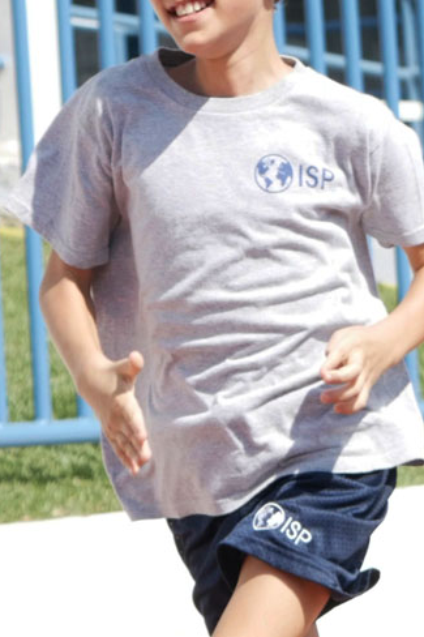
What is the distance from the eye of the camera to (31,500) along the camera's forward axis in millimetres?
13892

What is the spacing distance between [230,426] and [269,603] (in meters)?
0.31

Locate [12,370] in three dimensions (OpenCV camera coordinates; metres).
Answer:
(-0.76, 0.20, 16.89)

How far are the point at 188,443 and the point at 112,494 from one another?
7.13m

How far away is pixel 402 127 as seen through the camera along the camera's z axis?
23.8 feet

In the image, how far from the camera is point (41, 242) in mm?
14463

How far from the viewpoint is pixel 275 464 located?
6.91 metres

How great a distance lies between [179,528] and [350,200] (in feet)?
2.08

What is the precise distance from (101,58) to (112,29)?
0.33ft

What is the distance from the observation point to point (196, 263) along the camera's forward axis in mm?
6939

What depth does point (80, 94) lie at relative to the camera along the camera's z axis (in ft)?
23.8

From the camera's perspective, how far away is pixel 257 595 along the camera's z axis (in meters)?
6.78

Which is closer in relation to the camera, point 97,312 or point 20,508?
point 97,312

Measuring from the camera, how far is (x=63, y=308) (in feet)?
23.5

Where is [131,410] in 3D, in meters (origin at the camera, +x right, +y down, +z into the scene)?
(-0.12, 0.14, 6.63)

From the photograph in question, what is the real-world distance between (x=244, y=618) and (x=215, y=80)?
914 millimetres

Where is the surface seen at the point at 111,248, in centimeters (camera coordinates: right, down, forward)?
(-17, -12, 735)

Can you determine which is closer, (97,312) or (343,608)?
(97,312)

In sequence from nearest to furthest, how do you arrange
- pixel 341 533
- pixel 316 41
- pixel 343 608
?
pixel 341 533 → pixel 343 608 → pixel 316 41

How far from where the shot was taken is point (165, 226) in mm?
6952

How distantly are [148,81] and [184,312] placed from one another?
0.42 meters

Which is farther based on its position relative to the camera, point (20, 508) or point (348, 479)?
point (20, 508)

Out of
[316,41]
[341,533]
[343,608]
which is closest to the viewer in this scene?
[341,533]
